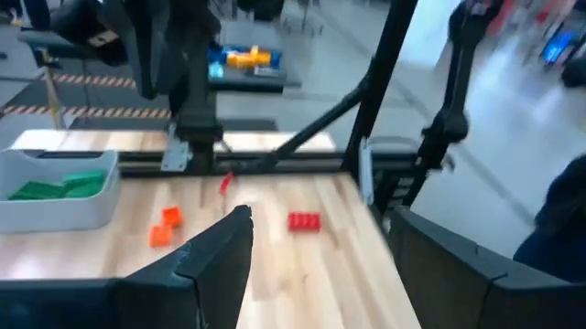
Input: Tell me the distance from the camera to the red block at <304, 220>.
Output: 1.9 ft
Input: Tell me the distance from the camera to the spot at pixel <528, 22>.
Output: 14.3 ft
Input: Tell me the distance from the camera to the spot at pixel <471, 237>.
Output: 6.0 ft
Input: Tell me the distance from the camera to the wooden table at <302, 269>.
Output: 1.7 ft
Input: Tell me the distance from the camera to the grey bin at <56, 190>.
Output: 1.8 ft
Input: Tell me the distance from the camera to the spot at pixel <489, 217>.
Output: 6.5 ft
Input: So how far is the spot at pixel <490, 122> from the wooden table at <302, 269>?
Output: 11.2 ft
